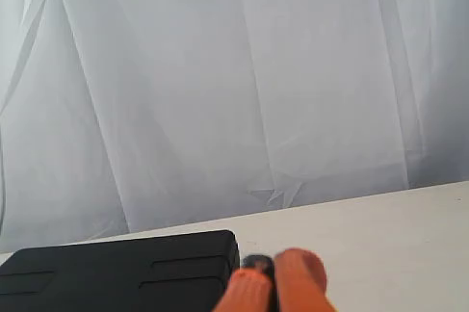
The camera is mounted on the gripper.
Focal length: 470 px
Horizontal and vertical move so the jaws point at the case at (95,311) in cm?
Left 16.2 cm; down 21.1 cm
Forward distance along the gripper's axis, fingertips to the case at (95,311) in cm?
26.4 cm
